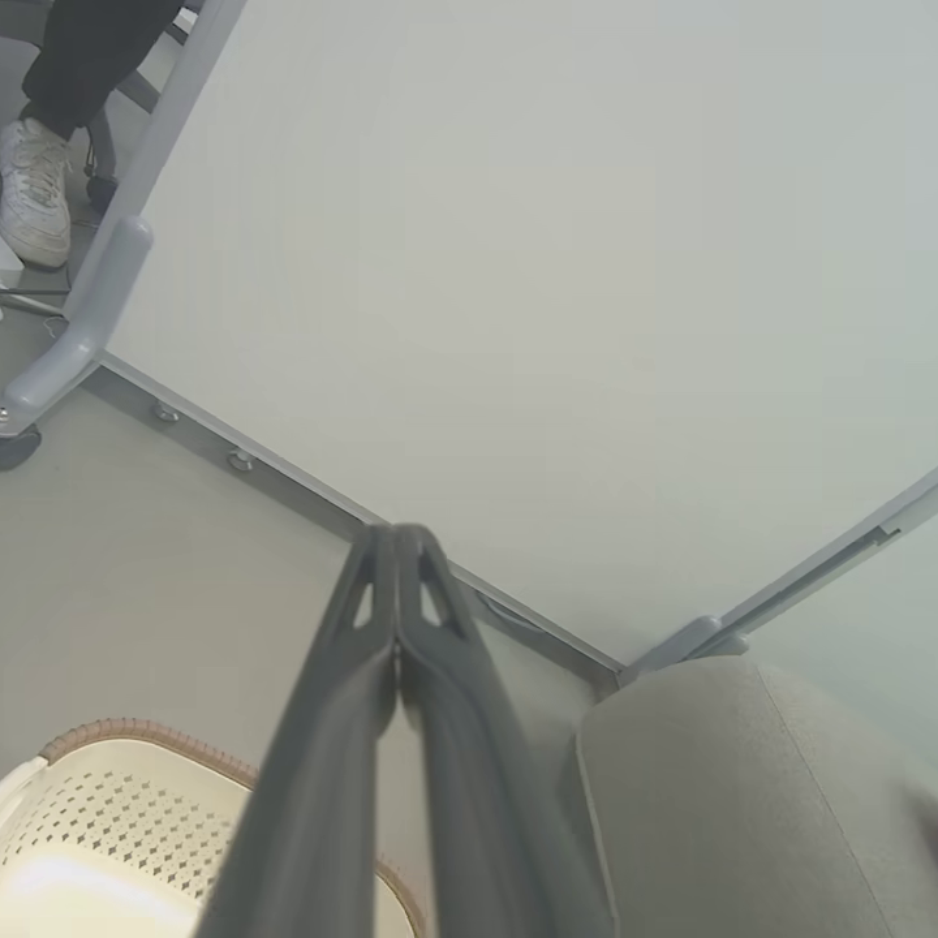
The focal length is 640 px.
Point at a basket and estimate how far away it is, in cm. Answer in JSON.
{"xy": [84, 855], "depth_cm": 41.9}
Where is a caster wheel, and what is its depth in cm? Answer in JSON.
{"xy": [3, 454], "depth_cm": 59.9}
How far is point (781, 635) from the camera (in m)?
0.947
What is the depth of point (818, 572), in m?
0.873
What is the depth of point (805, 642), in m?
0.954
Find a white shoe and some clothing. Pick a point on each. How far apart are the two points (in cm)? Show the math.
White shoe: at (31, 158), depth ≈ 87.5 cm
Clothing: at (95, 37), depth ≈ 81.2 cm
Difference in the image plane ≈ 17.6 cm
Depth difference = 87.5 - 81.2 = 6.3 cm
Distance = √(difference in the image plane² + depth difference²) = √(17.6² + 6.3²) = 18.7 cm
